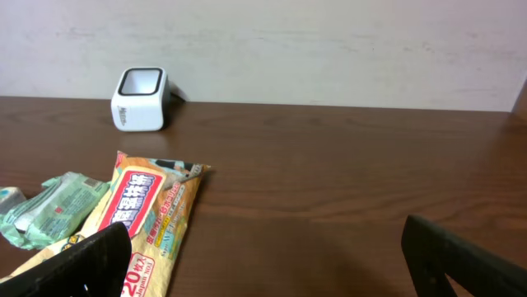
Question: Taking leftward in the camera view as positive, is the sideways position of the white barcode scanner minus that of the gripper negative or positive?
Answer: positive

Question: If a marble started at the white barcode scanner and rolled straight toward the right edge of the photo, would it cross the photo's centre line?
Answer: yes

